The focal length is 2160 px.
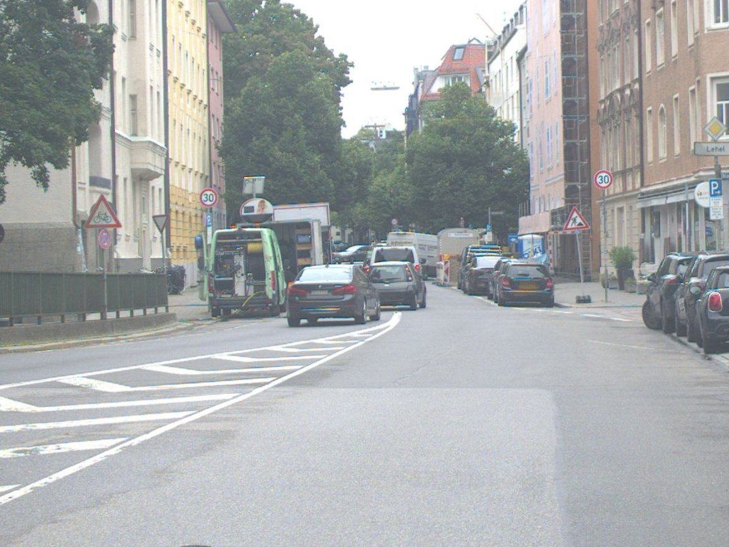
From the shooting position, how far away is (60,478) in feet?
48.6

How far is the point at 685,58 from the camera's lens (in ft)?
261

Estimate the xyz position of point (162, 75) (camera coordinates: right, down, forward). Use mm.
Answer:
(-7363, -7175, 78655)

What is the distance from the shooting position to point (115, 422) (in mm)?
19954

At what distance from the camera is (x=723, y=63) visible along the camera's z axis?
218 ft

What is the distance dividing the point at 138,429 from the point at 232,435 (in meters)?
1.06

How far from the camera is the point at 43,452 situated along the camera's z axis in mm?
16875

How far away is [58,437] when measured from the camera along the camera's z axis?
1828cm

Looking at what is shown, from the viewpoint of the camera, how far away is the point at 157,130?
7880cm

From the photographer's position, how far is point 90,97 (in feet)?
156

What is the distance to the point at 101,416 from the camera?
2086 centimetres

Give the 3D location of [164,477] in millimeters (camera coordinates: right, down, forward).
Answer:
(-1388, 1410, 15010)

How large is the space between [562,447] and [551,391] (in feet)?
24.7

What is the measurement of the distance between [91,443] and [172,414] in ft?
10.5

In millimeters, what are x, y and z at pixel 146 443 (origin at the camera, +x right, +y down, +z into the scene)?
(-1783, 1382, 17677)

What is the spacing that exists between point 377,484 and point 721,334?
899 inches

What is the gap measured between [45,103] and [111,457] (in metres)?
30.4

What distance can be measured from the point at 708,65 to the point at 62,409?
174 ft
